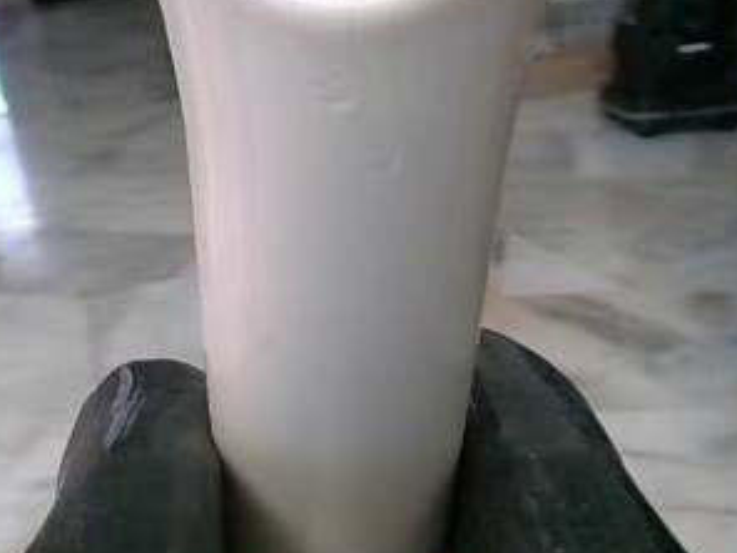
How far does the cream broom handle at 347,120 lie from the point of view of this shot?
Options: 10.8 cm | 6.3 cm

6.3 cm

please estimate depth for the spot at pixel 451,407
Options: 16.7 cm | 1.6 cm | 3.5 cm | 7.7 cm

7.7 cm

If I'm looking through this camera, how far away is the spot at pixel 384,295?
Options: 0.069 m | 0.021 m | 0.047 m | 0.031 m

0.069 m

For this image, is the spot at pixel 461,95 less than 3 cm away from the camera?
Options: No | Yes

No

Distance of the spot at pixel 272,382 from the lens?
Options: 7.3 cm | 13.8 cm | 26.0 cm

7.3 cm

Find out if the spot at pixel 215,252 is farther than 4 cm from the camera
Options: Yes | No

Yes

